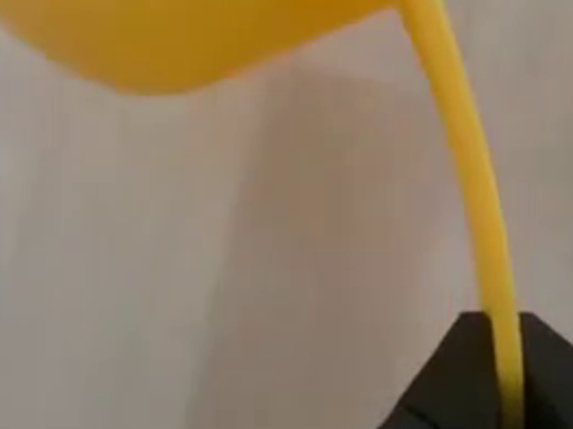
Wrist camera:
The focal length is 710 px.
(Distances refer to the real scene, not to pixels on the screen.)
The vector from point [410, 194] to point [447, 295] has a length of 3 cm.
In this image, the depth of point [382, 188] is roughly 17 cm.
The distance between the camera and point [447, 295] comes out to 17 cm.
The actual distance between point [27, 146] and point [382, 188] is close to 9 cm.
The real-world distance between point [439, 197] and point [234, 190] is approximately 5 cm.
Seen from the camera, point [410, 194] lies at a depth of 17 cm.
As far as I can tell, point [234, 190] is 18 cm from the camera.
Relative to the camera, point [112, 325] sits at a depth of 17 cm.
